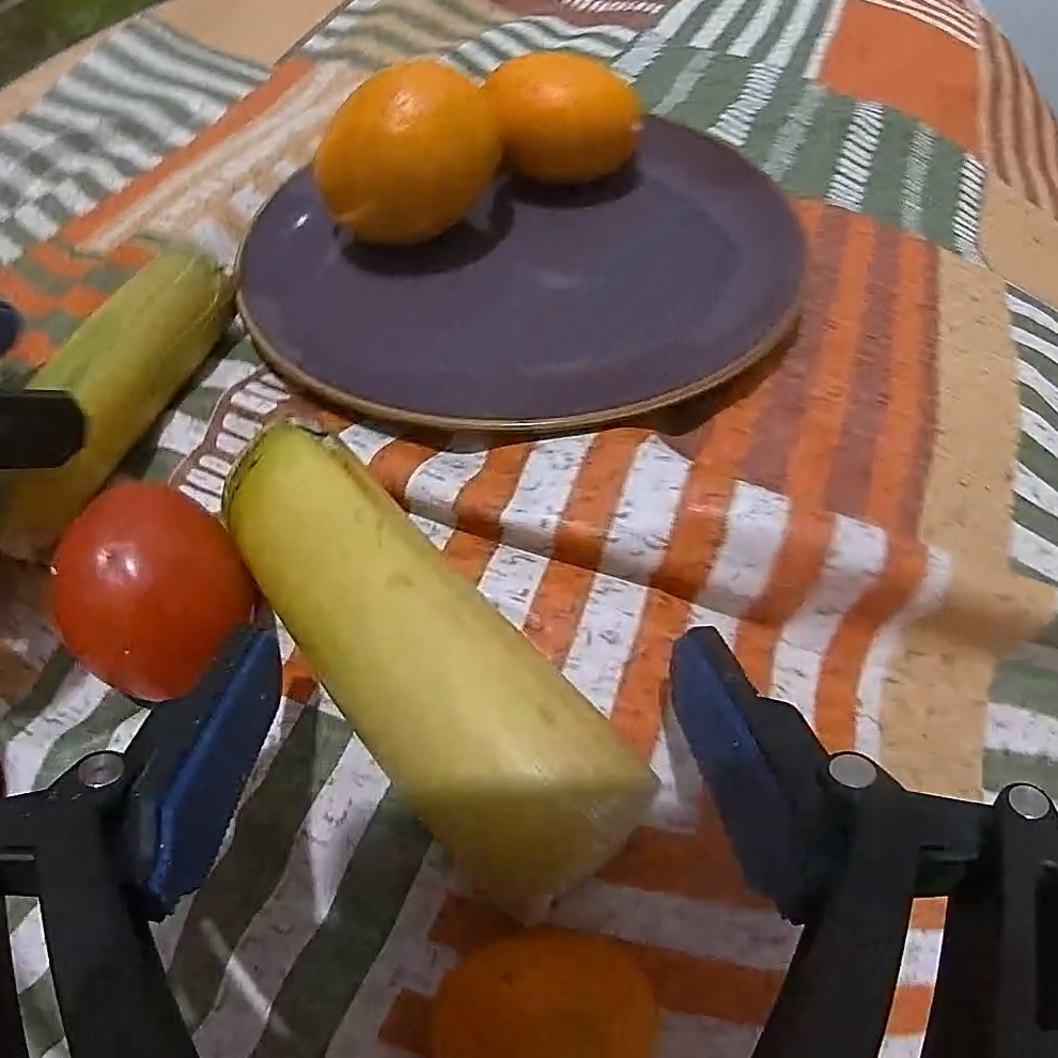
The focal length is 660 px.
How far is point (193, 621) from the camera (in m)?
0.118
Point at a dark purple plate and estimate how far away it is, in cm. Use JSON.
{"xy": [629, 294], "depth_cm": 19.5}
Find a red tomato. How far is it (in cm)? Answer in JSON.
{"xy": [149, 578], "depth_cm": 11.5}
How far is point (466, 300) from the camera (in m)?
0.200
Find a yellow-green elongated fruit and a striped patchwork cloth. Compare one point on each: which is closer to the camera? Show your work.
Yellow-green elongated fruit: at (504, 762), depth ≈ 9.3 cm
Striped patchwork cloth: at (938, 525), depth ≈ 15.0 cm
Comparison: 9.3 < 15.0
Answer: yellow-green elongated fruit
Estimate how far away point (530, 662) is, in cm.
10.9
